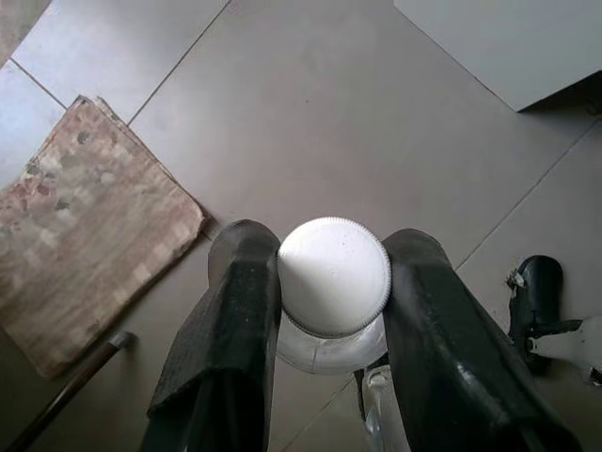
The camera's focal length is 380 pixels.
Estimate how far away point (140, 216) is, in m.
0.67
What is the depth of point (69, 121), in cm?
67.3
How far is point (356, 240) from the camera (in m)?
0.09
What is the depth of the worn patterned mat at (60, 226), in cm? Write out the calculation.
Actual size ≈ 29.7 cm
Edges: (16, 181), (131, 298)
Apparent size = √((131 − 16)² + (298 − 181)²) = 164 px
Depth = focal length × actual size / apparent size = 380 × 29.7 / 164 = 68.8 cm
